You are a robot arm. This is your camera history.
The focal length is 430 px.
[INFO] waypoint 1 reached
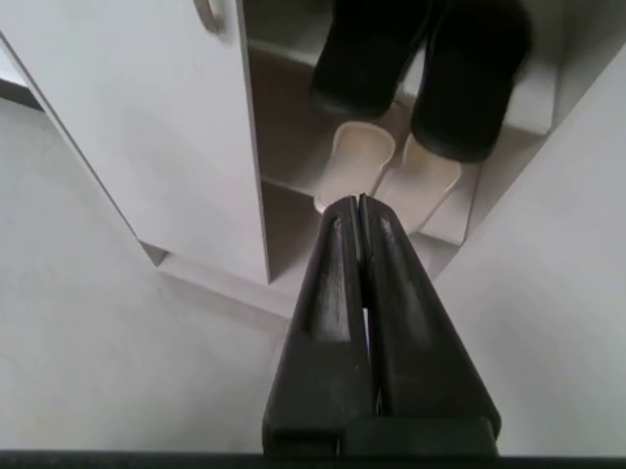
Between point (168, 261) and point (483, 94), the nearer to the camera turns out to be point (483, 94).
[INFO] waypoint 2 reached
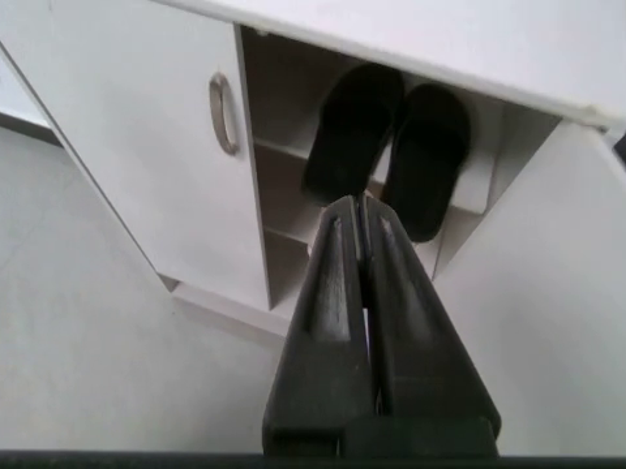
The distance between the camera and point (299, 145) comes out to 0.56 m.
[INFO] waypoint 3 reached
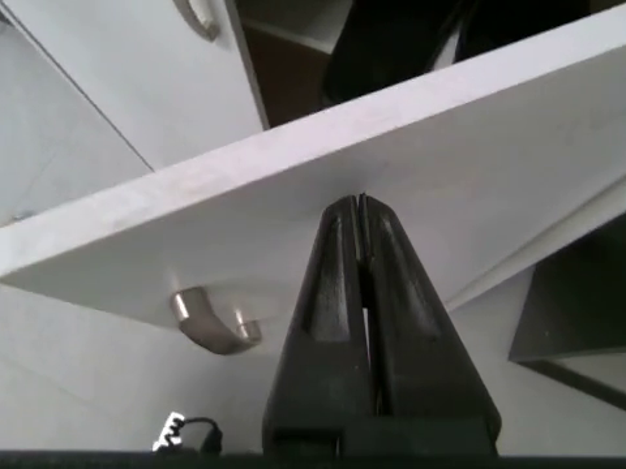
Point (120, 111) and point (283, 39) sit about 0.30 m from each other.
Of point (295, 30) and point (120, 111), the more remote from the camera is point (120, 111).
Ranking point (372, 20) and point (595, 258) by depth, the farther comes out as point (595, 258).
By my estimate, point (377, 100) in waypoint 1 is 0.42 m from the camera.
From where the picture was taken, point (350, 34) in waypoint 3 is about 0.37 m away.
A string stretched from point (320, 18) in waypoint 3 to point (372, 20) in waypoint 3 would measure 0.08 m.
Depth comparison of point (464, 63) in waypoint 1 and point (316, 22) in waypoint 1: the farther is point (316, 22) in waypoint 1.
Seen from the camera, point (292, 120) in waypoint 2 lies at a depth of 0.58 m.
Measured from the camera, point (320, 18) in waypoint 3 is 0.42 m away.
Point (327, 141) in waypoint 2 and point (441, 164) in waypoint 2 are 0.14 m apart.
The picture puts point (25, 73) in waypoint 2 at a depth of 0.48 m.
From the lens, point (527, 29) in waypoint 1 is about 0.41 m away.
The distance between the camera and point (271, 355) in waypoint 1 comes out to 0.83 m.
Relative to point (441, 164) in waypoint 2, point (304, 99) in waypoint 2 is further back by 0.09 m.
